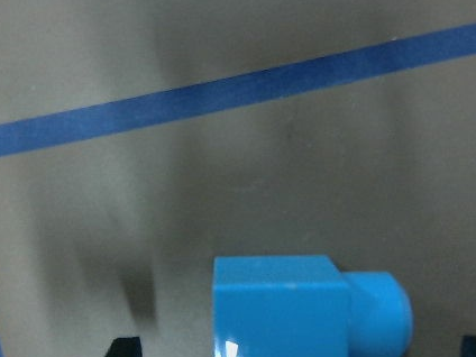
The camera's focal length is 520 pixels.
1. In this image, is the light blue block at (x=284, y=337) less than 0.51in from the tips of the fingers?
No
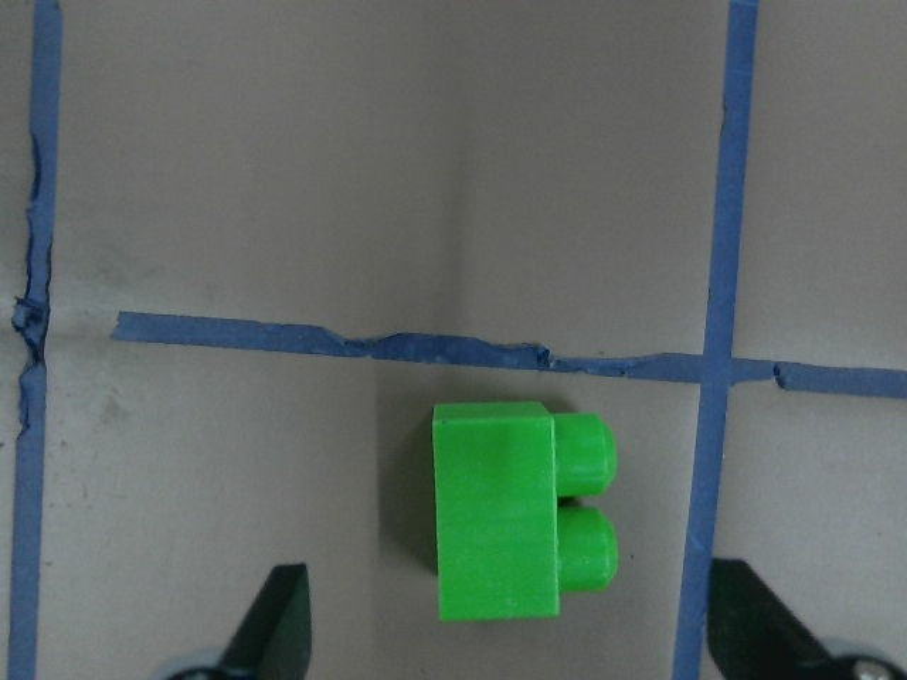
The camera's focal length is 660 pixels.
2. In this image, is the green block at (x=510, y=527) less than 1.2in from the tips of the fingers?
No
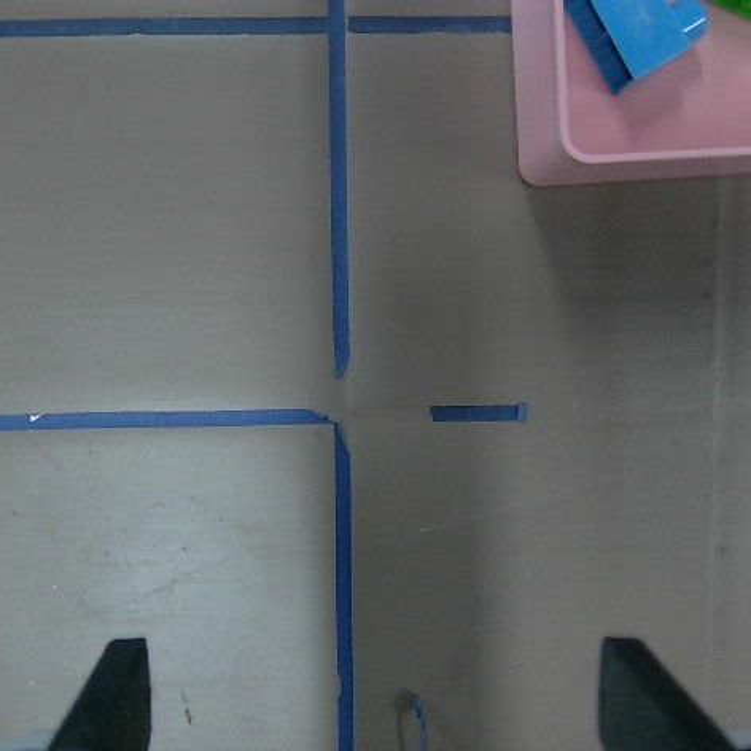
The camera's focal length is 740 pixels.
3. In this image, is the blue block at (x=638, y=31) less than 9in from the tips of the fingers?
No
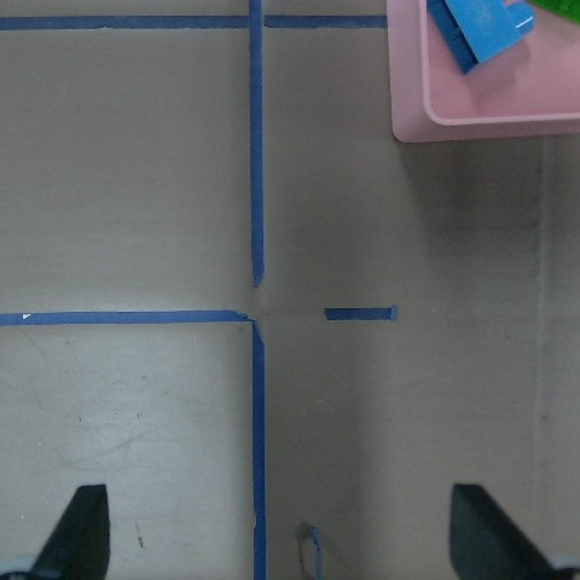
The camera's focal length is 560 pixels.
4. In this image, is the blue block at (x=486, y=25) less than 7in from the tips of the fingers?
No
